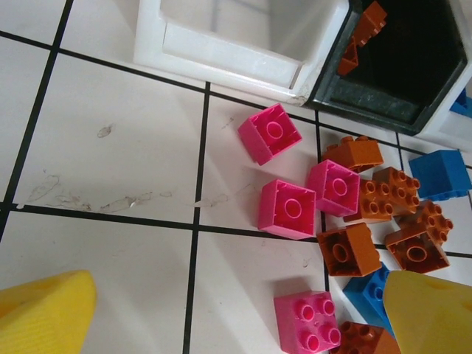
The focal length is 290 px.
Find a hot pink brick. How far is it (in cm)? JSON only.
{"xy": [307, 324], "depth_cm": 17.2}
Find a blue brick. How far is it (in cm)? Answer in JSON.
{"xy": [439, 169], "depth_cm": 26.0}
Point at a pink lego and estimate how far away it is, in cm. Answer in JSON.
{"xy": [268, 133], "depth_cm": 19.9}
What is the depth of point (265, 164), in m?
0.217
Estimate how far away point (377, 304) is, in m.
0.197
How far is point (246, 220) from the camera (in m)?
0.198
